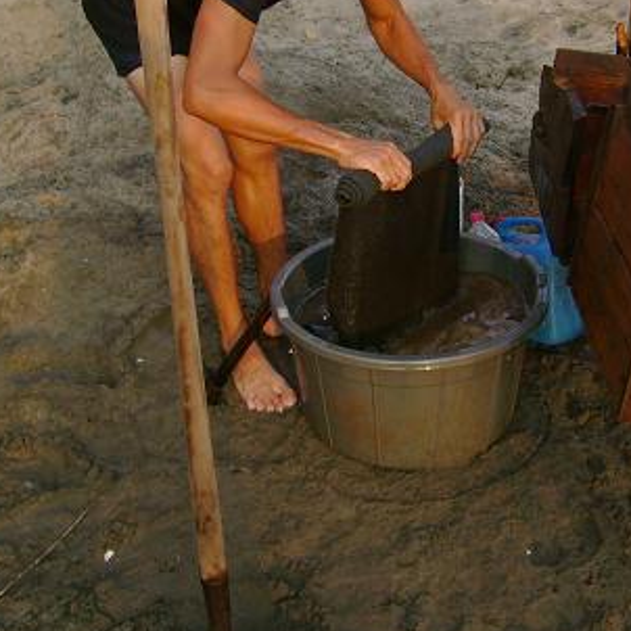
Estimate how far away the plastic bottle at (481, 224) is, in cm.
351.6
